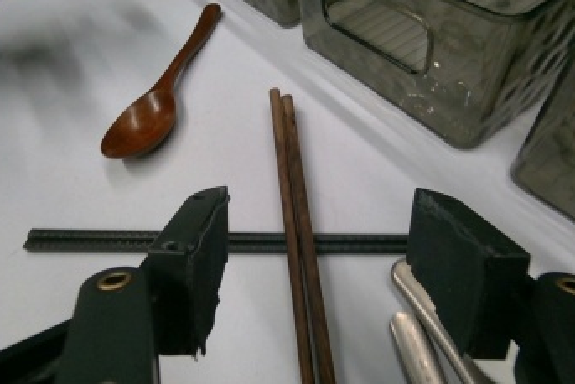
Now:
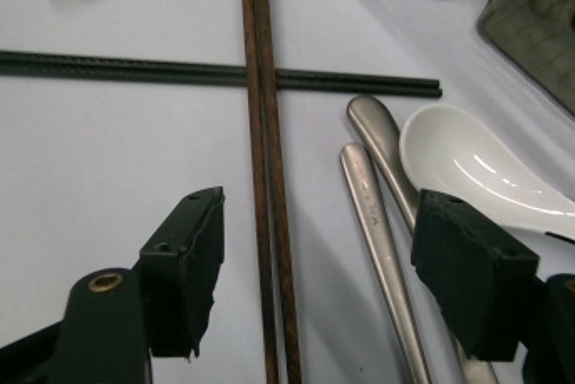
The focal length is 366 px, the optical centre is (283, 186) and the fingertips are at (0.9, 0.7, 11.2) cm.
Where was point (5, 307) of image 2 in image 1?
out of view
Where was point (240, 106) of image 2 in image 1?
[281, 274]
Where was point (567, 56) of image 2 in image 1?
out of view
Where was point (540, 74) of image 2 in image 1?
out of view
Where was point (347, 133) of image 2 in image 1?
[395, 299]
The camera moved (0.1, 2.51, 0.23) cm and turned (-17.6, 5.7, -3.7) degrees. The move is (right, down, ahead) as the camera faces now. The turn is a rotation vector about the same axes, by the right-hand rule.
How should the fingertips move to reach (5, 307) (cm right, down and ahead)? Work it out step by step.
In image 1: out of view, so can't triangulate
Depth ≈ 15.0 cm
Right of the camera = (x − centre x) × depth / focal length = (5 − 283) × 15.0 / 366 = -11.4 cm
Down from the camera = (y − centre y) × depth / focal length = (307 − 186) × 15.0 / 366 = 5.0 cm
Offset = (right, down, depth) − fingertips = (-11.4, 5.0, 15.0) − (0.9, 0.7, 11.2) = (-12.3, 4.3, 3.8) cm
Between the fingers? no
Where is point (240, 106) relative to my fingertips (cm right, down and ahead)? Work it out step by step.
In image 1: (281, 274)
Lens distortion: small
Without the rotation = (281, 274) rotated by (17.6, -5.7, 3.7) degrees = (243, 159)
Shift in y = 159 − 106 = 53 px
Pixels from centre = 159 − 186 = -27 px
Depth = (focal length × move down − pixels from centre × move ahead) / shift = (366 × 2.51 − (-27) × 0.23) / 53 = (918.66 − (-6.21)) / 53 = 924.87 / 53 = 17.5 cm
Right of the camera = (x − centre x) × depth / focal length = (240 − 283) × 17.5 / 366 = -2.1 cm
Down from the camera = (y − centre y) × depth / focal length = (106 − 186) × 17.5 / 366 = -3.8 cm
Offset = (right, down, depth) − fingertips = (-2.1, -3.8, 17.5) − (0.9, 0.7, 11.2) = (-3.0, -4.5, 6.3) cm
Between the fingers? no
